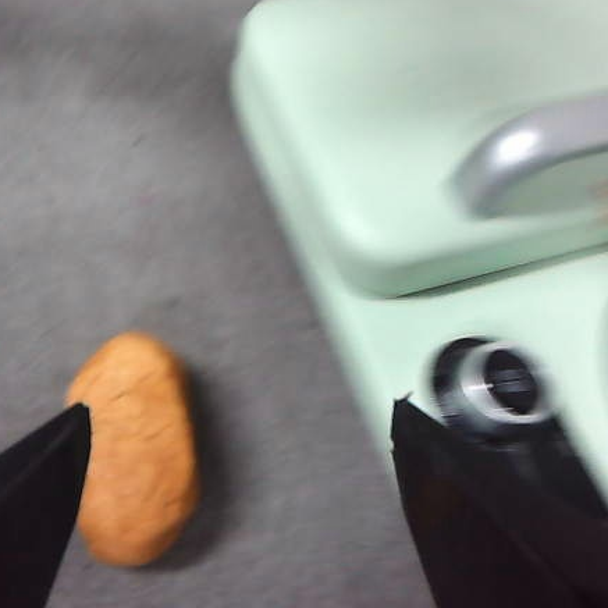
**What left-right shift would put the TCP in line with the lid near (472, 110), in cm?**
10.3cm right.

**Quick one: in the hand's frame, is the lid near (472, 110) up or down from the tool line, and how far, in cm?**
3.8cm up.

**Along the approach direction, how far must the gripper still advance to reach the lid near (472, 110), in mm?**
Around 183mm.

